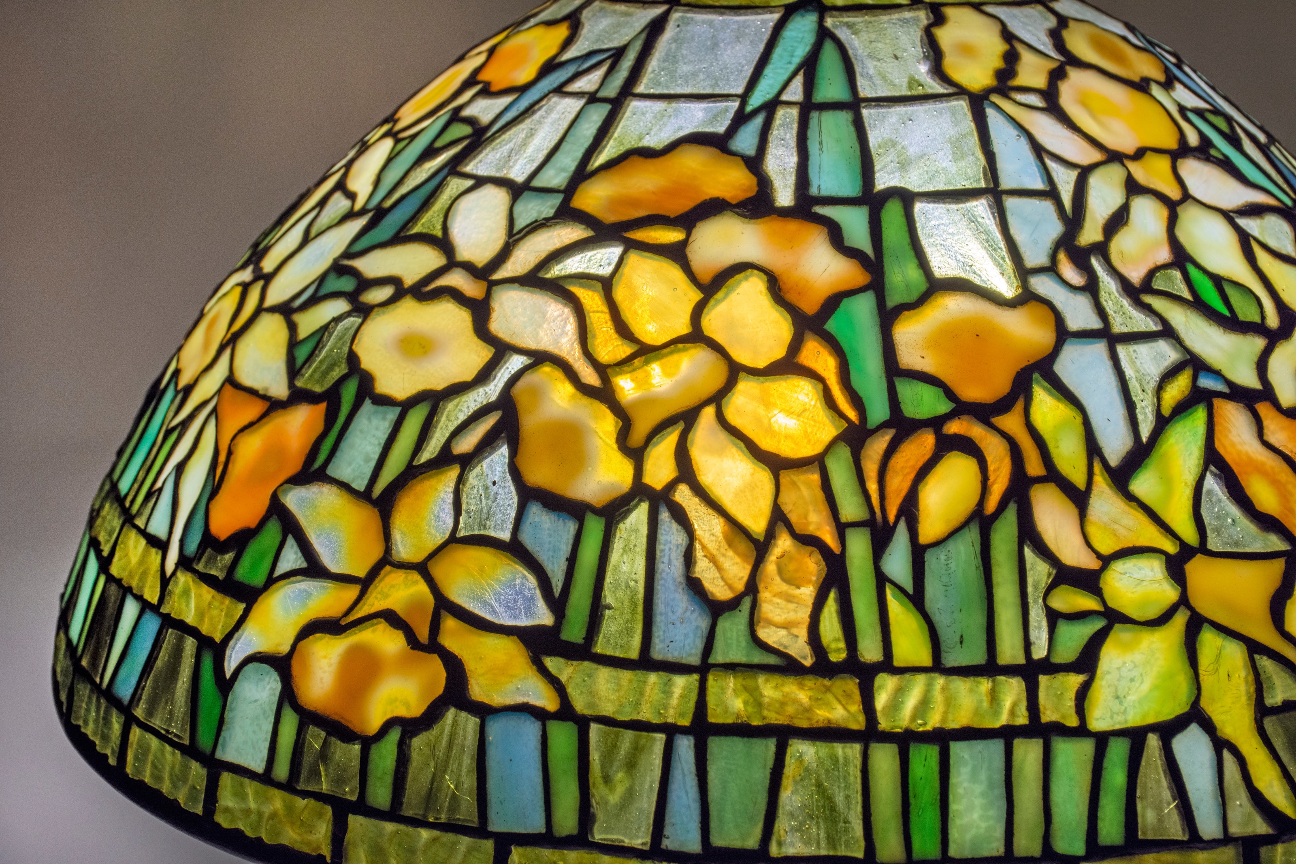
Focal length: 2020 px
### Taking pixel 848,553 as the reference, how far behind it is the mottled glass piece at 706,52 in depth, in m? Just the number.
0.091

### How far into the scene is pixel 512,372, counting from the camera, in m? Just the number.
0.600

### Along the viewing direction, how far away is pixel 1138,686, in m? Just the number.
0.579

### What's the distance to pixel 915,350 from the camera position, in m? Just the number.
0.592

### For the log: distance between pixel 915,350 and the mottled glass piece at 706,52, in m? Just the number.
0.139

